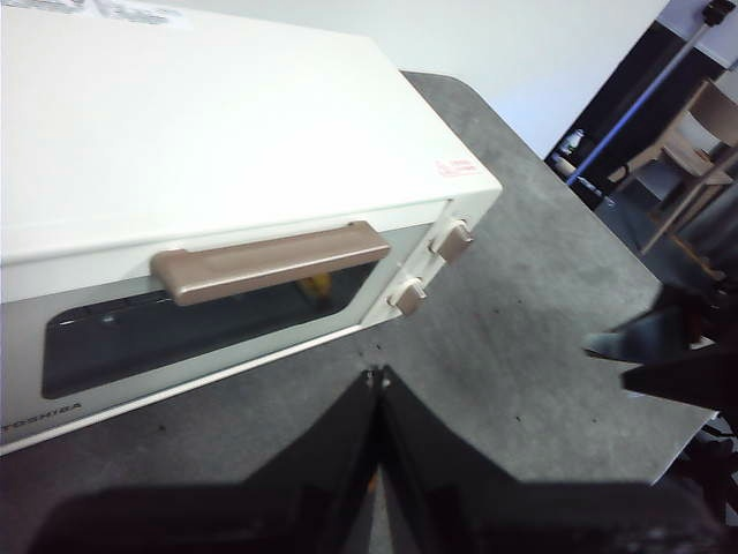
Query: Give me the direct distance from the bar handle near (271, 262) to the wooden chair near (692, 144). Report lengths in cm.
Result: about 301.5 centimeters
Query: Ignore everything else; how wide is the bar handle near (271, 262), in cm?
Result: about 2.5 centimeters
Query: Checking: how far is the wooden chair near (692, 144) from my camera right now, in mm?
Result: about 2693 millimeters
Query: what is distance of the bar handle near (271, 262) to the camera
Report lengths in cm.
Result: about 27.1 centimeters
